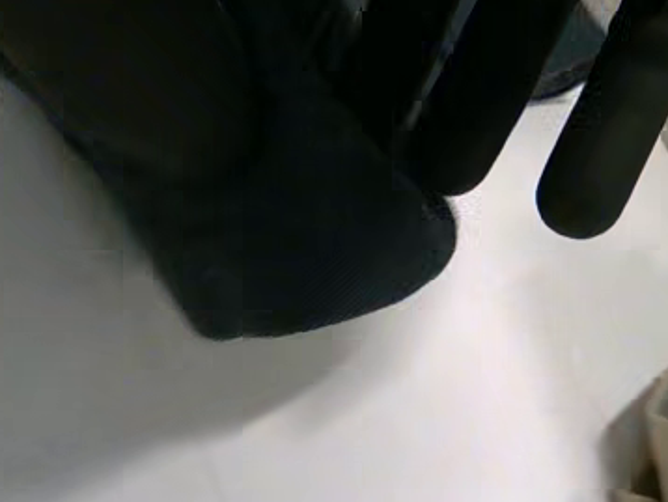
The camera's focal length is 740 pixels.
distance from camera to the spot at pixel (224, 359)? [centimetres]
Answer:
16.2 cm.
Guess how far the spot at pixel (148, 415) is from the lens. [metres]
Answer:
0.144 m.
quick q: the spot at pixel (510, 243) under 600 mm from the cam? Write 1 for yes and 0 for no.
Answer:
1
